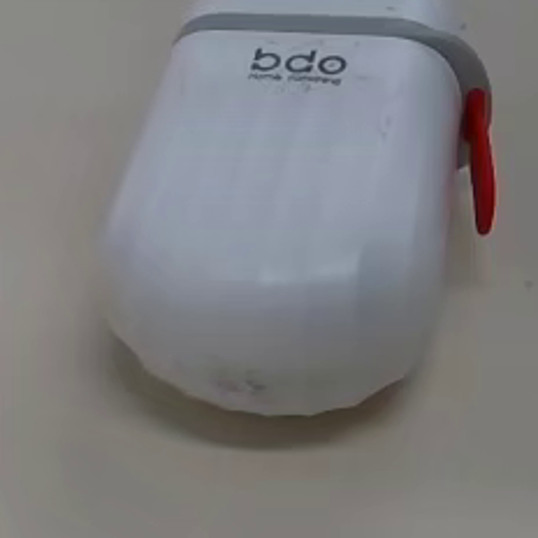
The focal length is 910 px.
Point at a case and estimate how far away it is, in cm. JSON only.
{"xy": [300, 207], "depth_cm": 15.1}
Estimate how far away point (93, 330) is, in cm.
17.8
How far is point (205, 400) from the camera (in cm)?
16.5
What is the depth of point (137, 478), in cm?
15.3
